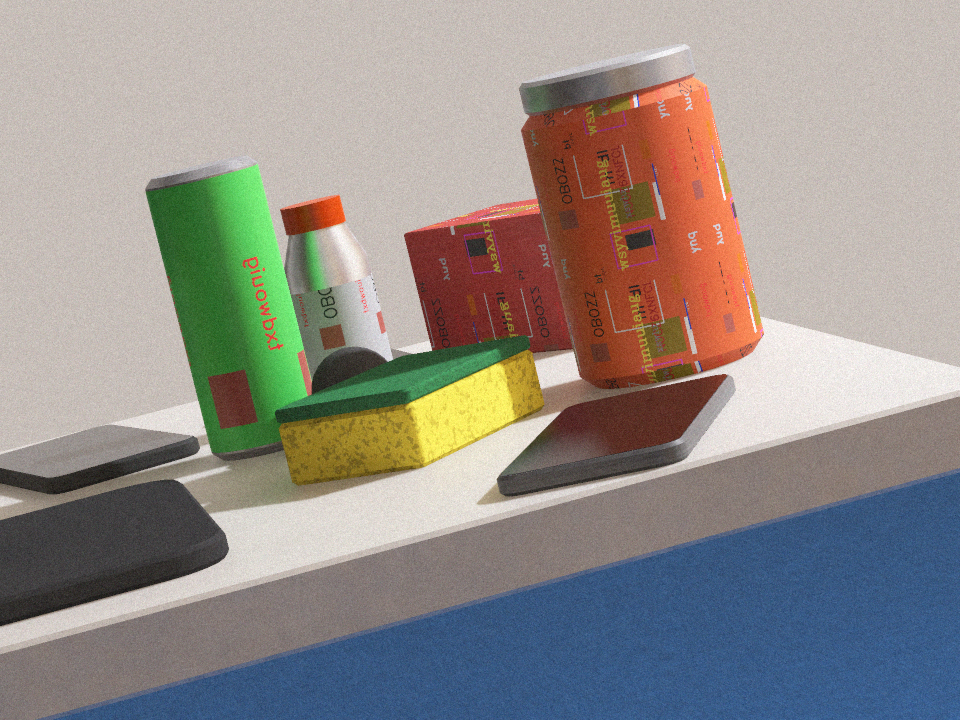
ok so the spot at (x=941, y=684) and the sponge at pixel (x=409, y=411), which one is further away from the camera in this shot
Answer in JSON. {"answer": "spot at (x=941, y=684)"}
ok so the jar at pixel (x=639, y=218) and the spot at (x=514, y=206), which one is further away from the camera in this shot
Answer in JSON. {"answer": "spot at (x=514, y=206)"}
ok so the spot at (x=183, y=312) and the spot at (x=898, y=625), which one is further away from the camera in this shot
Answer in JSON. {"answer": "spot at (x=898, y=625)"}
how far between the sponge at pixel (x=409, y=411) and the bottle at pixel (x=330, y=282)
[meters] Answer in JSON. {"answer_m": 0.25}
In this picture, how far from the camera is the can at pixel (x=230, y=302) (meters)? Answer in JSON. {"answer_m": 1.48}
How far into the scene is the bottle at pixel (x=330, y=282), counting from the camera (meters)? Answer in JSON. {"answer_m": 1.57}
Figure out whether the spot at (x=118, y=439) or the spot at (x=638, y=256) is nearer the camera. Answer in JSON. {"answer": "spot at (x=638, y=256)"}
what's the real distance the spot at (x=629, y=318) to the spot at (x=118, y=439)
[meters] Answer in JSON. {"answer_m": 0.32}
